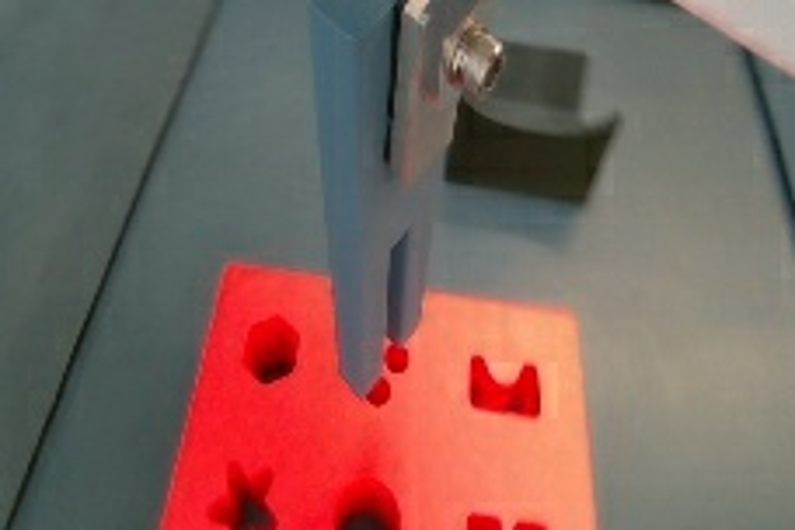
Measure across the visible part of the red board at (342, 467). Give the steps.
Actual size: about 23.2 cm
Edge pixels: (176, 467), (591, 467)
Size in the image = 591 - 176 = 415 px
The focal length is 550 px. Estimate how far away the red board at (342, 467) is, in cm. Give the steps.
Depth = focal length * actual size / size in the image = 550 * 23.2 / 415 = 30.7 cm
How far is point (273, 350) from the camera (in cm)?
36.0
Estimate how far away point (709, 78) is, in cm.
52.5
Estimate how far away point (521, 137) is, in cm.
41.9
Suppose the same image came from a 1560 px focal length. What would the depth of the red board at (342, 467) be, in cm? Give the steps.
Depth = focal length * actual size / size in the image = 1560 * 23.2 / 415 = 87.2 cm
